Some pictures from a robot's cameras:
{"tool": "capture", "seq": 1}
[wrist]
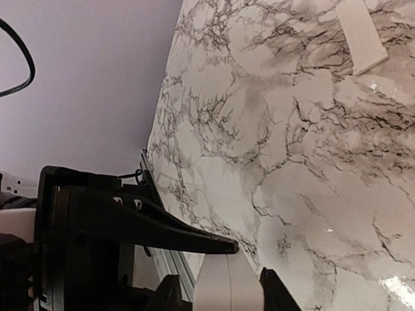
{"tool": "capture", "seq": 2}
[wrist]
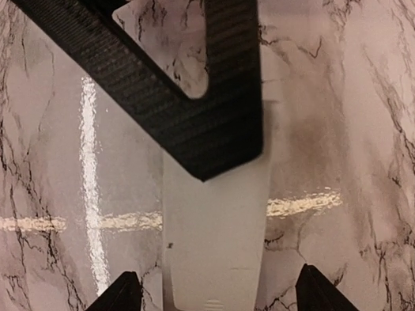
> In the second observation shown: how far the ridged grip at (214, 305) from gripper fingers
The ridged grip at (214, 305) is 2.8 cm away.
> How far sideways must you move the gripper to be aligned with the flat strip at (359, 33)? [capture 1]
9.3 cm right, approximately.
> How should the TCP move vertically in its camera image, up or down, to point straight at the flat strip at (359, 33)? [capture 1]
Direction: up.
